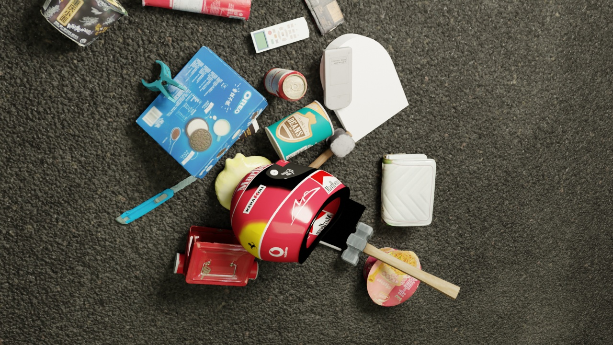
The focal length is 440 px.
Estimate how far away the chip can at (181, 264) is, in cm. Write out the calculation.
Edge pixels: (174, 263), (258, 269)
Physical size across the line of sight ≈ 22.1 cm
Apparent size = √((258 - 174)² + (269 - 263)²) = 84 px
Distance = focal length × physical size / apparent size = 440 × 22.1 / 84 = 115.8 cm
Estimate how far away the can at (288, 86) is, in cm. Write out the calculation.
Edge pixels: (263, 84), (307, 84)
Physical size across the line of sight ≈ 10.2 cm
Apparent size = 307 - 263 = 44 px
Distance = focal length × physical size / apparent size = 440 × 10.2 / 44 = 102.0 cm
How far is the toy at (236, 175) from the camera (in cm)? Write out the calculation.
Edge pixels: (264, 157), (221, 205)
Physical size across the line of sight ≈ 16.5 cm
Apparent size = √((264 - 221)² + (205 - 157)²) = 64 px
Distance = focal length × physical size / apparent size = 440 × 16.5 / 64 = 113.4 cm
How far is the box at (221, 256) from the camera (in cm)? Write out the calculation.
Edge pixels: (176, 264), (258, 264)
Physical size across the line of sight ≈ 20.7 cm
Apparent size = 258 - 176 = 82 px
Distance = focal length × physical size / apparent size = 440 × 20.7 / 82 = 111.1 cm
